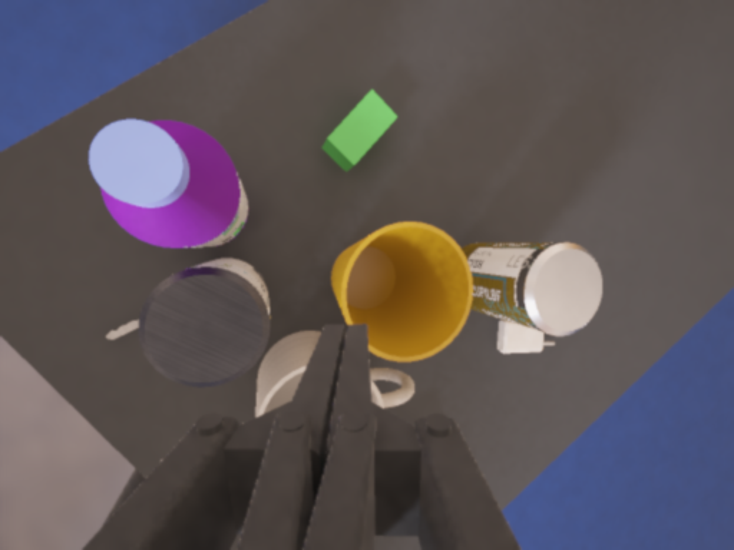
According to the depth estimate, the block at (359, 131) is 0.301 metres from the camera.
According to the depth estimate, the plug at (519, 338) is 0.377 metres from the camera.
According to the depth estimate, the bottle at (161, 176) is 0.137 metres from the camera.
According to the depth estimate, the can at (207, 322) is 0.196 metres from the camera.
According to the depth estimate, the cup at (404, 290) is 0.328 metres from the camera.
